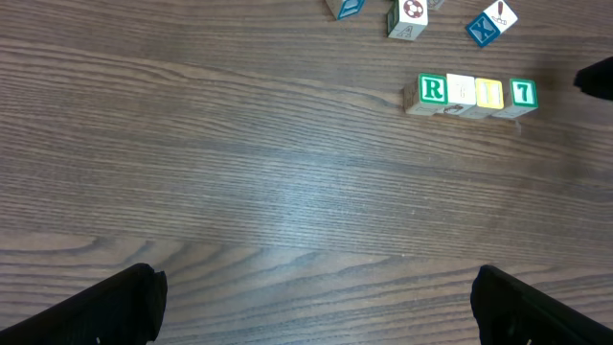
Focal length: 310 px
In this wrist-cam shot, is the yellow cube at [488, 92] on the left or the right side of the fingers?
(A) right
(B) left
(A)

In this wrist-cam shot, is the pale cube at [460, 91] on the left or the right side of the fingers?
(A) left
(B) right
(B)

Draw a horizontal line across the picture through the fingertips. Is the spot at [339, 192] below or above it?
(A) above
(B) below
(A)

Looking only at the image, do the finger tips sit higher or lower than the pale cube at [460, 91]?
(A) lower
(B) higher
(A)

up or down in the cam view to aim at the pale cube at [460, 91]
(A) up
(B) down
(A)

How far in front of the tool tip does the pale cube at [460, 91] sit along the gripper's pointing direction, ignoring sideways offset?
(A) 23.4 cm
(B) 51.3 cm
(A)

